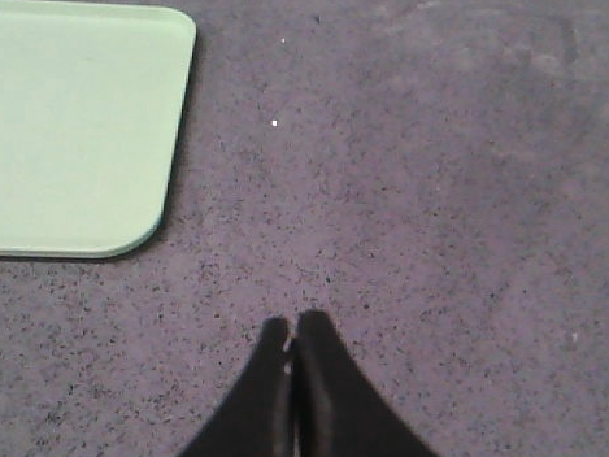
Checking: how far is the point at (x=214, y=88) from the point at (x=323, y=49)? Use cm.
10.5 cm
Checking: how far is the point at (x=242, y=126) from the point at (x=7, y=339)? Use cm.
20.8 cm
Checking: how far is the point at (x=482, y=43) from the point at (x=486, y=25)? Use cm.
3.2 cm
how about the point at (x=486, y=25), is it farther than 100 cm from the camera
nope
